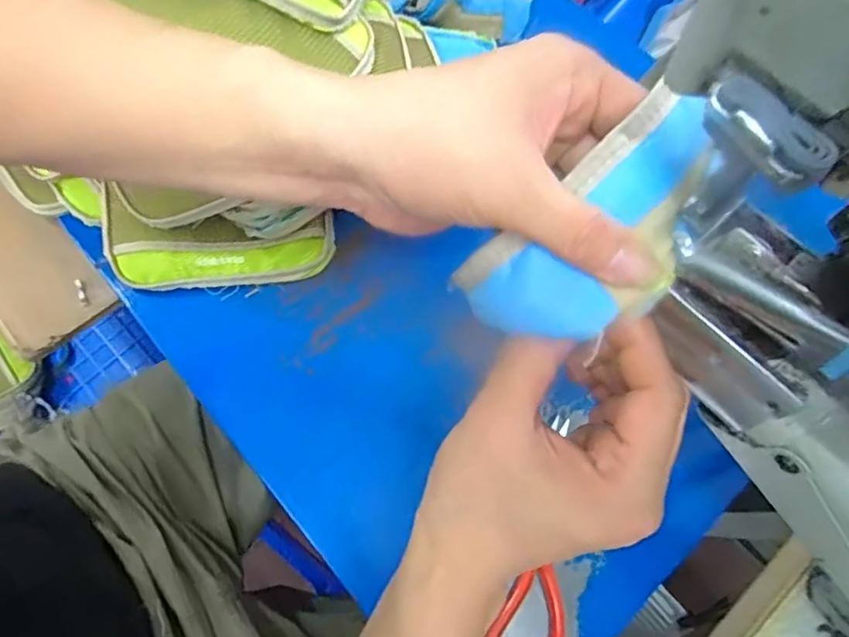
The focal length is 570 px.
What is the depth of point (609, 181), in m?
0.211
